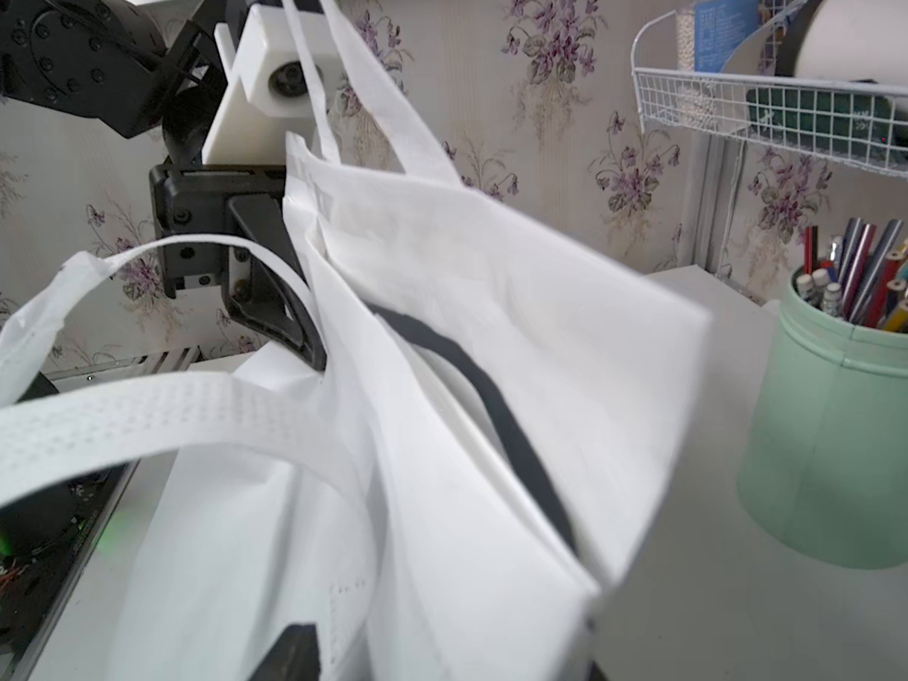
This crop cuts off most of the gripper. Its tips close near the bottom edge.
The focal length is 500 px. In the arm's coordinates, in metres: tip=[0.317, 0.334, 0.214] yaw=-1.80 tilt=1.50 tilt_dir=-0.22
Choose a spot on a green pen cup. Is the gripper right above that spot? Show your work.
Green pen cup: at (871, 402)
Going straight down, the gripper lands: below the image
Offset right in the image: about 0.227 m
Offset up in the image: about 0.165 m
Image right, in the arm's axes = (cos(yaw), sin(yaw)) = (cos(-1.80), sin(-1.80)) = (-0.227, -0.974)
Image up, in the arm's axes = (-sin(yaw), cos(yaw)) = (0.974, -0.227)
Move = offset right * image right + offset up * image up = 0.227 * (-0.227, -0.974) + 0.165 * (0.974, -0.227) = (0.109, -0.259) m
Goal = tip + move = (0.317, 0.334) + (0.109, -0.259) = (0.426, 0.075) m
Distance to move = sqrt(0.109^2 + (-0.259)^2) = 0.281 m
Lined up (within 0.02 m)? 0.281 >= 0.02, so no
